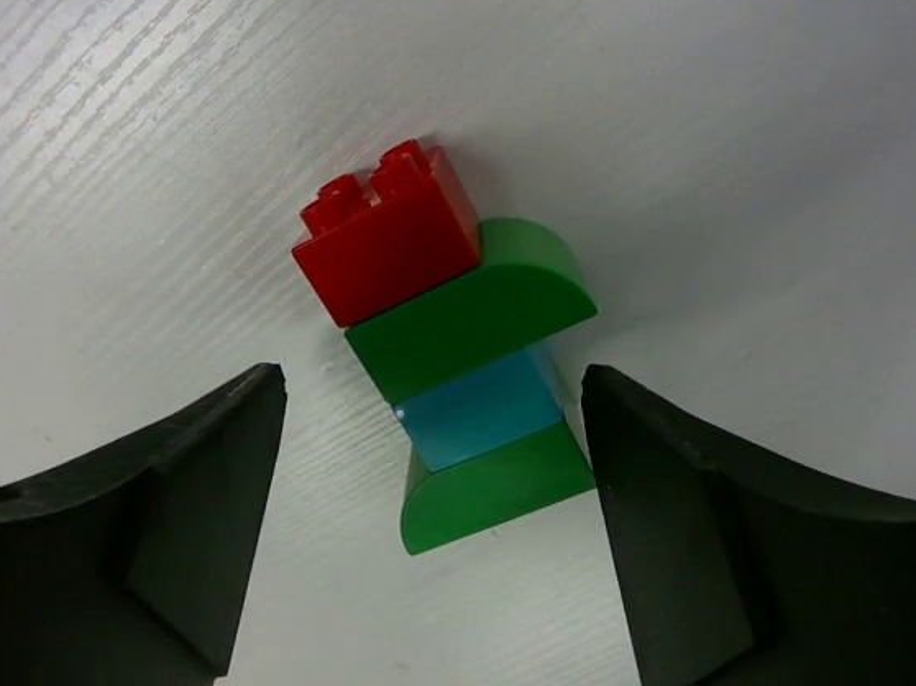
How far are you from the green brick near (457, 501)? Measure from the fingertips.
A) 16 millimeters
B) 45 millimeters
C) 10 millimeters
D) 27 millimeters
D) 27 millimeters

